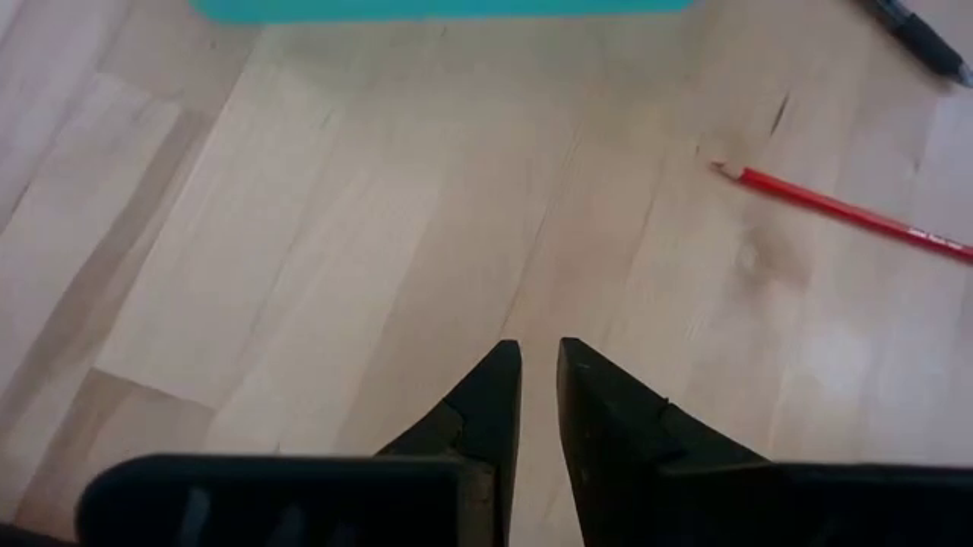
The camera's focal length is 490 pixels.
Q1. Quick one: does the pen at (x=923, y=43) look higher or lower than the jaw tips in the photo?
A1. higher

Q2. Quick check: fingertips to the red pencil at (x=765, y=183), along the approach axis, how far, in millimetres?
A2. about 157 mm

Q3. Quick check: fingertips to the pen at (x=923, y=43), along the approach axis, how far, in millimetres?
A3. about 209 mm

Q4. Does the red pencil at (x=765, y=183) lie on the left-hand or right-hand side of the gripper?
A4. right

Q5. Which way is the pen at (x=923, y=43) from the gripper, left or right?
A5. right

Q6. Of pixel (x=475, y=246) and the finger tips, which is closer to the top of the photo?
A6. pixel (x=475, y=246)

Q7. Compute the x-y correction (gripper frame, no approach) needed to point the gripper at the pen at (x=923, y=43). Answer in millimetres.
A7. 233 mm to the right, 86 mm up

